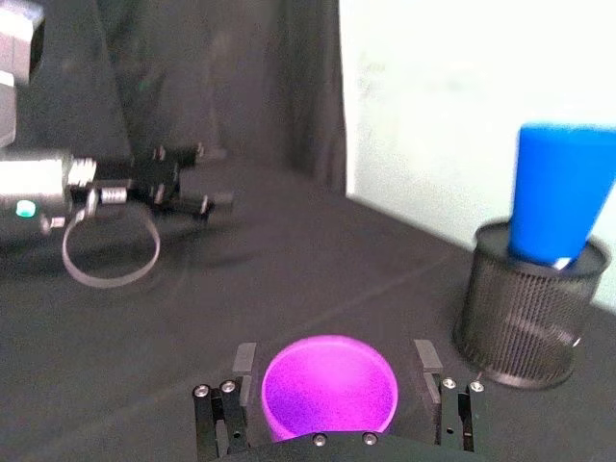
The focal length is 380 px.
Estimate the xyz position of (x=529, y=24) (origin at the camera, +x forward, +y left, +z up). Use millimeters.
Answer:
(586, -347, 324)

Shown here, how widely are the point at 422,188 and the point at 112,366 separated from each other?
731mm

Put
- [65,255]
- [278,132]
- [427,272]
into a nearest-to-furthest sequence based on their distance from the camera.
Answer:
[65,255]
[427,272]
[278,132]

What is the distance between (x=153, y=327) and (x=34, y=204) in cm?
15.4

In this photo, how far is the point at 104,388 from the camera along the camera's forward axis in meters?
0.278

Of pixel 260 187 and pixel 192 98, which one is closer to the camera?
pixel 260 187

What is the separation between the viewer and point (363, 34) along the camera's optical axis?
2.930 ft

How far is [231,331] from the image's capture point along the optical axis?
0.334 m

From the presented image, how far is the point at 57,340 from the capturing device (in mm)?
325

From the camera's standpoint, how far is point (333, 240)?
494 millimetres

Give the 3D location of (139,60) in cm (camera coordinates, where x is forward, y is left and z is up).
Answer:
(71.6, 32.0, 32.7)

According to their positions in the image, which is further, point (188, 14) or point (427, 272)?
point (188, 14)

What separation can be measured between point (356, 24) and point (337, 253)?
687 millimetres

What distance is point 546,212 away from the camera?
23.5 cm

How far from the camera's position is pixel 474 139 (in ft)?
2.354

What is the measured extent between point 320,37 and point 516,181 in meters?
0.757

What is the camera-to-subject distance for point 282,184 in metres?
0.700

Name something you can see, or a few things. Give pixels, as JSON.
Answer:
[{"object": "purple cup", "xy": [329, 399]}]
